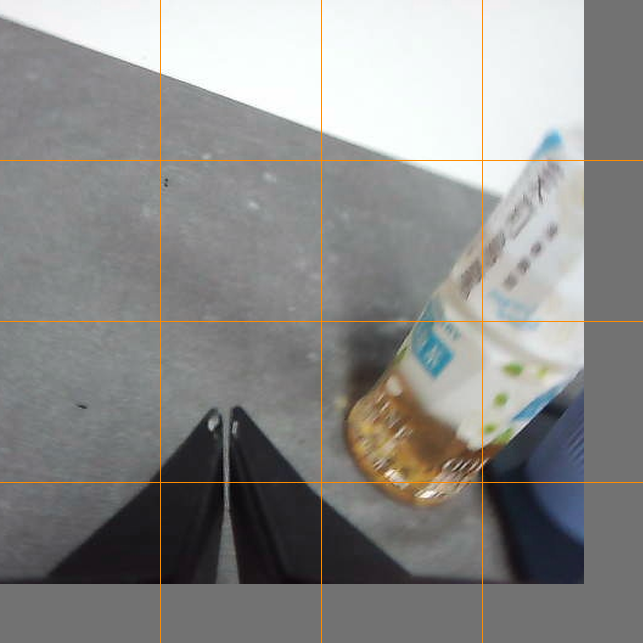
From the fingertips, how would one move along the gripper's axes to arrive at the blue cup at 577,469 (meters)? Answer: 0.174 metres to the right, 0.109 metres down and 0.124 metres forward, relative to the hand.
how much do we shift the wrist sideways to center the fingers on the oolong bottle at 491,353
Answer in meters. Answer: Something like 0.103 metres to the right.
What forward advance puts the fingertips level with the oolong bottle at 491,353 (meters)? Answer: Roughly 0.090 metres.
